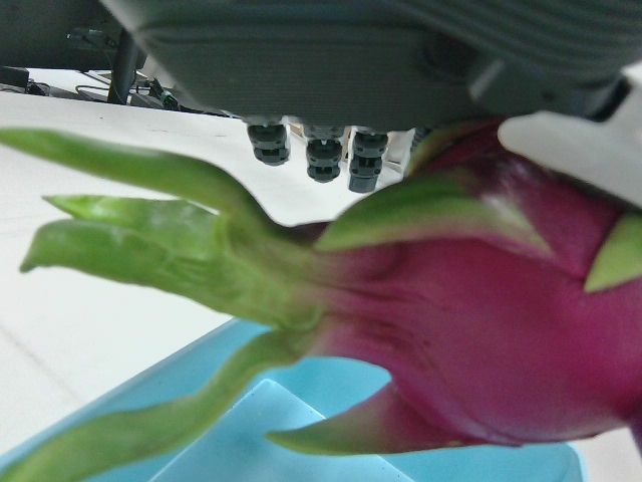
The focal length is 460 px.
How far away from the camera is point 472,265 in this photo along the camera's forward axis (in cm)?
10.2

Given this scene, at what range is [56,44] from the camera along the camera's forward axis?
91.0 cm

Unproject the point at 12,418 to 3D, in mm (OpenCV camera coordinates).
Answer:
(-190, 110, 284)

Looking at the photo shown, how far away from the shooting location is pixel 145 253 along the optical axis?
0.122 meters

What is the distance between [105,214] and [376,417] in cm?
9.6

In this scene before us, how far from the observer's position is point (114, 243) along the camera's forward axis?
0.121 meters

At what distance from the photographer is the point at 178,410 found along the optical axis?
14.4 centimetres

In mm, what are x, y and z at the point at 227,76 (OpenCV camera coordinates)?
(-18, -30, 86)

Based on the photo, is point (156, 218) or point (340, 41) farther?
point (156, 218)

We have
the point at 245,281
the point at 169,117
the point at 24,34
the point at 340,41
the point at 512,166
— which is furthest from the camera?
the point at 169,117

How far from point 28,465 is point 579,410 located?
166 mm

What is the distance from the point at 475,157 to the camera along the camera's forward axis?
99 mm

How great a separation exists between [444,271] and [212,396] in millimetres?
80

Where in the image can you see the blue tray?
(331, 469)

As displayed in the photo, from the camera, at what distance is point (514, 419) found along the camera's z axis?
0.378 ft

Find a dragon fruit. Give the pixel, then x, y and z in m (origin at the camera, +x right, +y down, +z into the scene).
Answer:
(482, 342), at (0.037, 0.024, 0.108)

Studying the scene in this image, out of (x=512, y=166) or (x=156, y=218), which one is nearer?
(x=512, y=166)

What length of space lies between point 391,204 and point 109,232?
7.4cm

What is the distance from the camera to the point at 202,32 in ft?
0.252
